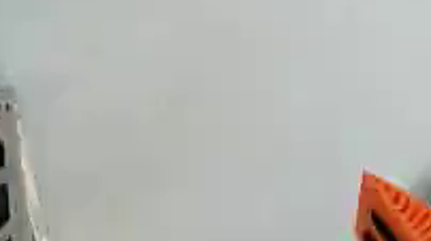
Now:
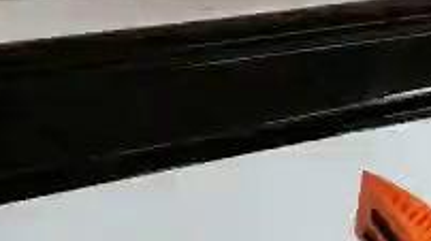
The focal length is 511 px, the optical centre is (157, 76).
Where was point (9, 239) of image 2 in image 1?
[15, 43]
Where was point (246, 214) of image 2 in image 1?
out of view
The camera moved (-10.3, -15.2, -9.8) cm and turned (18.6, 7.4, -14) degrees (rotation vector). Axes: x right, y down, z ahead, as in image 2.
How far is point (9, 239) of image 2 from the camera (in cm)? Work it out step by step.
Same point in image 1: (15, 43)
Lens distortion: small
Without the rotation = (15, 43) rotated by (-18.6, -7.4, 14) degrees = (-71, 168)
Parallax in x = -71 - 9 = -80 px
Pixels from centre = -71 - 157 = -228 px
Depth = (focal length * move right - pixels from centre * move ahead) / parallax = (511 * (-10.3) - (-228) * (-9.8)) / (-80) = (-5263.3 - 2234.4) / (-80) = -7497.7 / (-80) = 93.7 cm
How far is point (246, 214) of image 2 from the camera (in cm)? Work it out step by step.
Same point in image 1: out of view, so can't triangulate
Depth by eye ~ 110.7 cm
